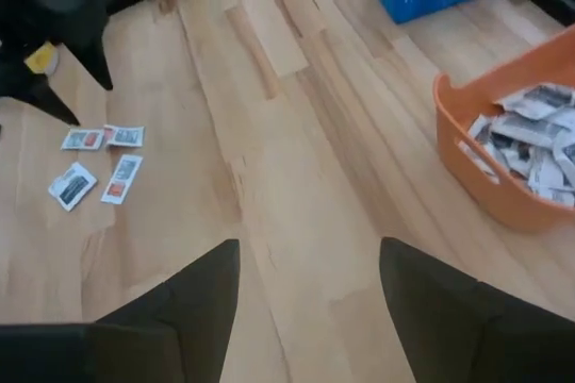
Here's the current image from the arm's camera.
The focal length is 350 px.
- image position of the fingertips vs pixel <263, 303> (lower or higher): higher
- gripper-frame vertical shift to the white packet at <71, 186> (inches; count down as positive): 3
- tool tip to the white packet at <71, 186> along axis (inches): 12
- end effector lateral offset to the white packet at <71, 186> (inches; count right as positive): -11
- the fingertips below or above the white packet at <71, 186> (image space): below
